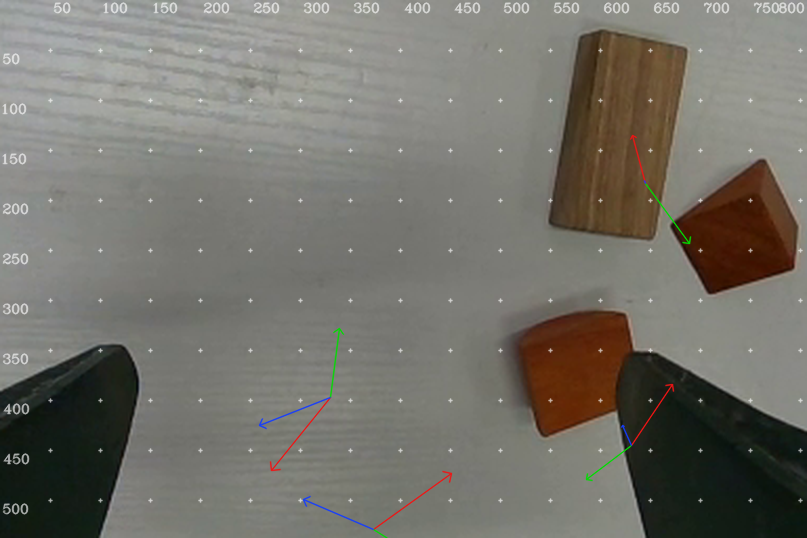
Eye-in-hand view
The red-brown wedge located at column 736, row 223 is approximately 1.4in in width.
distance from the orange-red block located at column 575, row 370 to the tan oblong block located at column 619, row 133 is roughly 2.8in
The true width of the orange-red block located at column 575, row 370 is 1.4in.
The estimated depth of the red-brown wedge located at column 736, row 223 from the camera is 10.2in.
